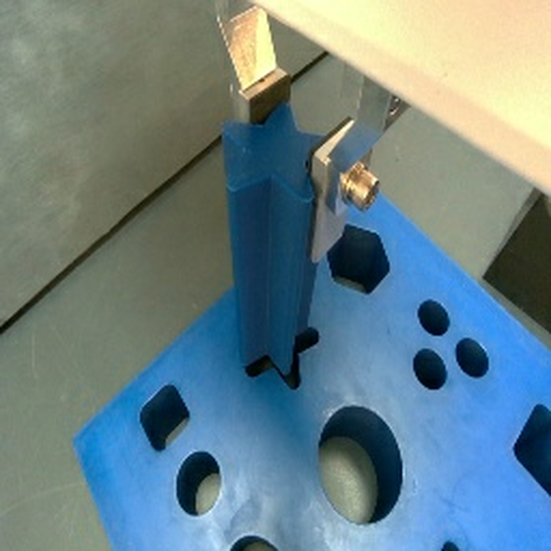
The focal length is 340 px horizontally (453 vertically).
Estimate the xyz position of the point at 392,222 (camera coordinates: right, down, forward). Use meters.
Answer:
(0.087, -0.029, 0.236)

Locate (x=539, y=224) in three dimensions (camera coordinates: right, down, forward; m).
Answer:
(0.181, -0.027, 0.224)

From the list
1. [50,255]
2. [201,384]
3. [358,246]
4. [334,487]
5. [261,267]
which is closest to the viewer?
[261,267]

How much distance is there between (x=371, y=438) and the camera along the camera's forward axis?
8.02 inches

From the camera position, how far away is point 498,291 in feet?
0.888

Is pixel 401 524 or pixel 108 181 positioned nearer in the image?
pixel 401 524

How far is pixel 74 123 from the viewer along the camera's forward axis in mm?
273

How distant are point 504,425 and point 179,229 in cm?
25.7

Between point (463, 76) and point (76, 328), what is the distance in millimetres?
280

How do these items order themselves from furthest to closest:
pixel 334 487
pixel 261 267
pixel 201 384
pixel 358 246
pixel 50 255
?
pixel 50 255
pixel 358 246
pixel 334 487
pixel 201 384
pixel 261 267

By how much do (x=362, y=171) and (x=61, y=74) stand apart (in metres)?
0.268

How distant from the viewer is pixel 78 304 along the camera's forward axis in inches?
10.68

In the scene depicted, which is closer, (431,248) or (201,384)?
(201,384)

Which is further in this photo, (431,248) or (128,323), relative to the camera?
(128,323)

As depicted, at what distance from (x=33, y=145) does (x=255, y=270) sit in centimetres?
22.5

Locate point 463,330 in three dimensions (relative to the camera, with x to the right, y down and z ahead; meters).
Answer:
(0.117, 0.024, 0.201)

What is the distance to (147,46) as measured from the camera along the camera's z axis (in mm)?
298

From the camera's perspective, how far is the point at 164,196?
318 mm

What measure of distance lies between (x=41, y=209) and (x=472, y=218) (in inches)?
14.43

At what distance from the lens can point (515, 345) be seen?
0.646ft

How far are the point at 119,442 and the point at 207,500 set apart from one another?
6.2cm

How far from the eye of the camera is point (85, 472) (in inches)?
6.77

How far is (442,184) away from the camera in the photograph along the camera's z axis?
12.60 inches
